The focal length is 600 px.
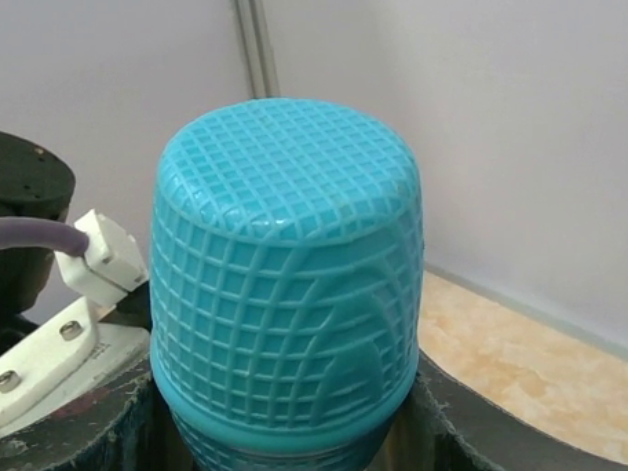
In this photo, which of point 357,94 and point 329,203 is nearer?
point 329,203

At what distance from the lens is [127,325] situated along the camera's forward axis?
15.4 centimetres

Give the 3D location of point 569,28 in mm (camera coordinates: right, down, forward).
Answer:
(214, -173, 506)

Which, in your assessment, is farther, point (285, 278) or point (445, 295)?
point (445, 295)

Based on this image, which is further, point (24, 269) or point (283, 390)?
point (24, 269)

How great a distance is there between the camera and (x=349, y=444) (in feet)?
0.295

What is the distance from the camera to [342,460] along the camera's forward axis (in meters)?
0.094

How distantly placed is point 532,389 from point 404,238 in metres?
0.515

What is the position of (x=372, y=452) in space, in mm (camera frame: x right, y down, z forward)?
(10, 37, 101)

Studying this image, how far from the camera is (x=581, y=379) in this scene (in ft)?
1.772

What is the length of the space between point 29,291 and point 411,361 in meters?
0.174

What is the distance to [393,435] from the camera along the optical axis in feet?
0.374

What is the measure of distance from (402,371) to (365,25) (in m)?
0.640

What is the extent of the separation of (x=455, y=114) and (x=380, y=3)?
145 mm

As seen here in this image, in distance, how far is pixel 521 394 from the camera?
0.534 metres

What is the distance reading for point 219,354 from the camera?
8.0cm

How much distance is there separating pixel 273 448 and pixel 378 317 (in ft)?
0.082

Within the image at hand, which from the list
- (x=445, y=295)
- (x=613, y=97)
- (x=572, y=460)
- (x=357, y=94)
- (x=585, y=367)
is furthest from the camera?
(x=357, y=94)

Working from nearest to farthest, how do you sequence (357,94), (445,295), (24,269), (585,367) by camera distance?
(24,269) → (585,367) → (445,295) → (357,94)

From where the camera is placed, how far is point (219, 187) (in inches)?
2.94

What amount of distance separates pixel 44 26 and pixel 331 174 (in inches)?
27.21

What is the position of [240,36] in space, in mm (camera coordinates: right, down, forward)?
(-101, -271, 821)

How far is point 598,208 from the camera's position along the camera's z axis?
1.815 ft
